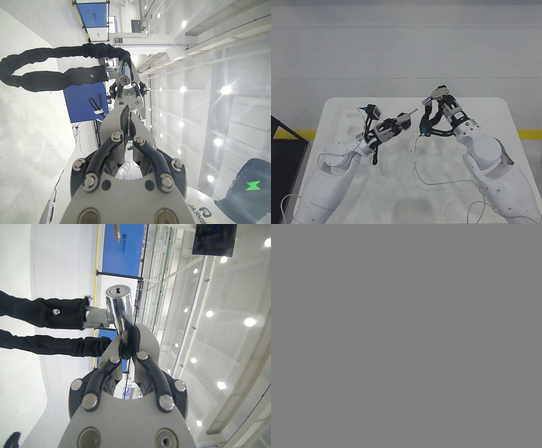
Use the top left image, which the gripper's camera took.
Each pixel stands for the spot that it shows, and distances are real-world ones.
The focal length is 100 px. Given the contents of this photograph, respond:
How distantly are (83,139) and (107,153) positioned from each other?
2.909 m

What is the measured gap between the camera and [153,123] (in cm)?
617.9

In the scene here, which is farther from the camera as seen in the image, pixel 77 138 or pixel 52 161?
pixel 77 138

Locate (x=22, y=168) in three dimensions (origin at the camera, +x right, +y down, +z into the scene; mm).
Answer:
(-292, 148, 250)

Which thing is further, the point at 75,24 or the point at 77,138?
the point at 75,24

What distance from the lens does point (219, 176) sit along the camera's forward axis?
2.855m

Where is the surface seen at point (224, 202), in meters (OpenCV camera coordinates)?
(0.359, 0.334, 0.334)

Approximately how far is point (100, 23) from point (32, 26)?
320.0 cm

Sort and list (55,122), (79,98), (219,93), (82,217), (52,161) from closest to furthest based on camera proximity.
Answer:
(82,217), (52,161), (55,122), (79,98), (219,93)

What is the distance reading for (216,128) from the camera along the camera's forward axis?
9.484 feet

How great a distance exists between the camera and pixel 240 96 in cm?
227.7

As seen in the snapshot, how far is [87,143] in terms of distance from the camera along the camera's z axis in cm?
293.6

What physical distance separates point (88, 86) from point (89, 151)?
2.536m

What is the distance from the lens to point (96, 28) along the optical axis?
11.906 ft

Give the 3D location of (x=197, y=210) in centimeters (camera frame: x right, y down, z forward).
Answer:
(20.6, 29.2, 28.1)

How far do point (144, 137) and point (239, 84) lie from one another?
3.459 metres

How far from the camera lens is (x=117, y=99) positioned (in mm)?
230

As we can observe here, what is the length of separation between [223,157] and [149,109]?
4188mm

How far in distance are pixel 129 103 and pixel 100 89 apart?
36.53 inches

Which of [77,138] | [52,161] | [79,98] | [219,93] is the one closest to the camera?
[52,161]

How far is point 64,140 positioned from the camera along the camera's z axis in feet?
1.676

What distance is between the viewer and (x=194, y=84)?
3.326 metres
